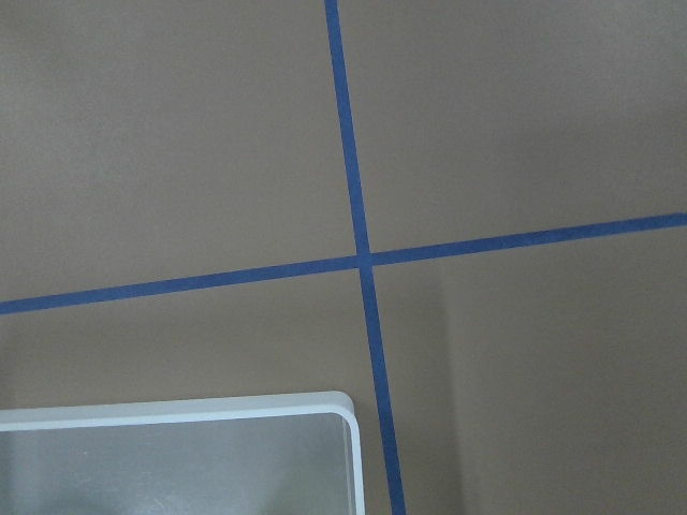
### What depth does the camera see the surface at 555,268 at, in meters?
0.351 meters

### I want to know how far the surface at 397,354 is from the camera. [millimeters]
356 millimeters

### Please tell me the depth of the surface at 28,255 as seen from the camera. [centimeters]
38.2 centimeters

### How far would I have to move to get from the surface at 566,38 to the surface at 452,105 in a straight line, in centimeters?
9.5 centimeters

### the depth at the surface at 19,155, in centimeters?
38.7 centimeters

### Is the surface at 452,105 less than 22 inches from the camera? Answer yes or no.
yes

